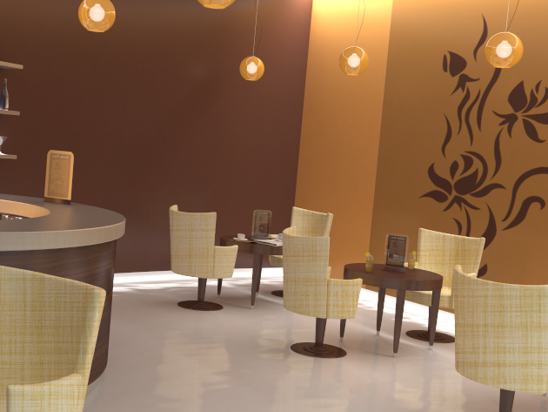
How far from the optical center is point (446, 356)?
685cm

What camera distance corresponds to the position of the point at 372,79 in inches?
373

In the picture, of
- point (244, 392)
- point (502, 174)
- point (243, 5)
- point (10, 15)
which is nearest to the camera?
point (244, 392)

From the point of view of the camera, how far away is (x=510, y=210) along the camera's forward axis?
7856mm

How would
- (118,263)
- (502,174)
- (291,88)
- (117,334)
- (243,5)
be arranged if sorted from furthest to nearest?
(291,88) → (243,5) → (118,263) → (502,174) → (117,334)

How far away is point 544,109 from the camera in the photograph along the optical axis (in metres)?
7.58

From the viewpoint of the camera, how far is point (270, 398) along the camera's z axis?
5194 mm

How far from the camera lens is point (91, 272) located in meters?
4.68

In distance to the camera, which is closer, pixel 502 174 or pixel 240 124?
pixel 502 174

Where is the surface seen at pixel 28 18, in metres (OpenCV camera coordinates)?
(-2.46, -1.88, 7.60)

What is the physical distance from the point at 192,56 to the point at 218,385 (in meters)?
5.06

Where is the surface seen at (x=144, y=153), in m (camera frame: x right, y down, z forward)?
(-1.52, -0.62, 9.02)

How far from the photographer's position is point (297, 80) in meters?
10.4

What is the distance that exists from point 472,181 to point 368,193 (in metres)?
1.56

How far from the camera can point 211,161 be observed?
9.71m

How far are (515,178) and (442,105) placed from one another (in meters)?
1.27

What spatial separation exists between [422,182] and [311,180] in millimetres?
1940

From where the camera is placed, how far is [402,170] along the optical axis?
904 cm

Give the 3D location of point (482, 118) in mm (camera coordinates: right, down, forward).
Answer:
(2170, -909, 8160)

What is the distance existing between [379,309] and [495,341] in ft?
9.01

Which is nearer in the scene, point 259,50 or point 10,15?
point 10,15

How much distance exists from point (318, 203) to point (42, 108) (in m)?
3.92

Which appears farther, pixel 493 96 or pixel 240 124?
pixel 240 124
